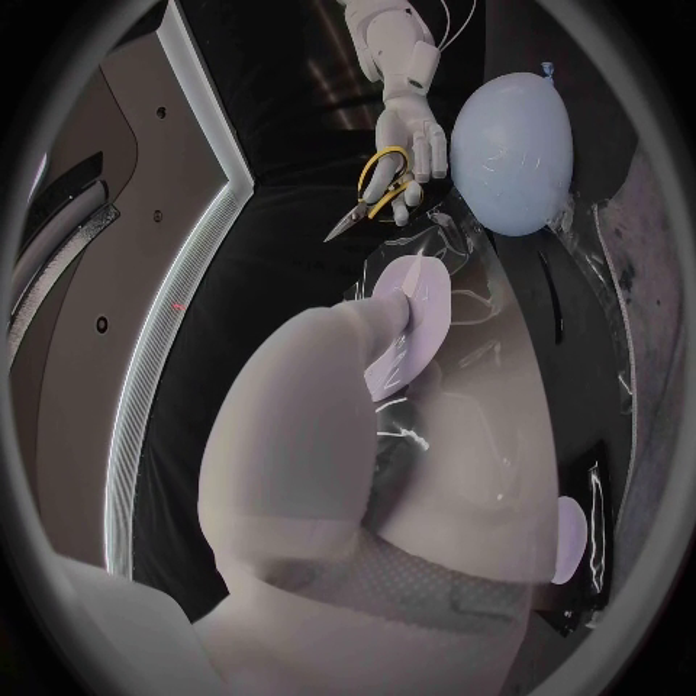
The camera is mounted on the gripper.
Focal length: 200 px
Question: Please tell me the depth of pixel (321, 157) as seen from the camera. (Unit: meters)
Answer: Approximately 1.117 meters

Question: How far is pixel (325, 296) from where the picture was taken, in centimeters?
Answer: Approximately 82.3 centimeters

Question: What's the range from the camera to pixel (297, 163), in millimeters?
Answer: Approximately 1179 millimeters

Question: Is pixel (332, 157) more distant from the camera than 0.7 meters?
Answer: Yes

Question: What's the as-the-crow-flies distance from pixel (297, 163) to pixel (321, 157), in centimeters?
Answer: Approximately 19.7 centimeters

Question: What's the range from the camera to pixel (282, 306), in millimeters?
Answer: Approximately 871 millimeters

